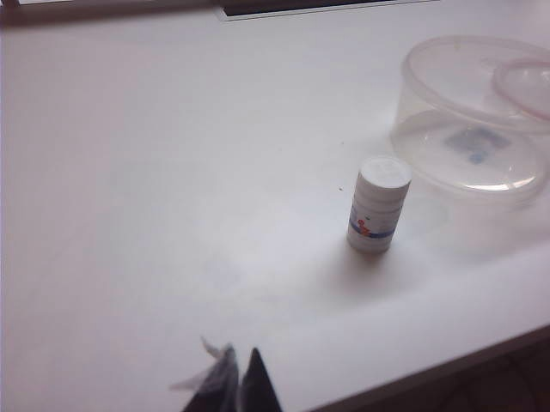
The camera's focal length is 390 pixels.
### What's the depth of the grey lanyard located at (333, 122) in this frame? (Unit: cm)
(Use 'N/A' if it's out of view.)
N/A

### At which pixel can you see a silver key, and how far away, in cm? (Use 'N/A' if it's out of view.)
N/A

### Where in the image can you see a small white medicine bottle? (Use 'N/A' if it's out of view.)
(378, 203)

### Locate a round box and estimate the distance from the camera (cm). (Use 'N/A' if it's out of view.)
(472, 116), 28.5 centimeters

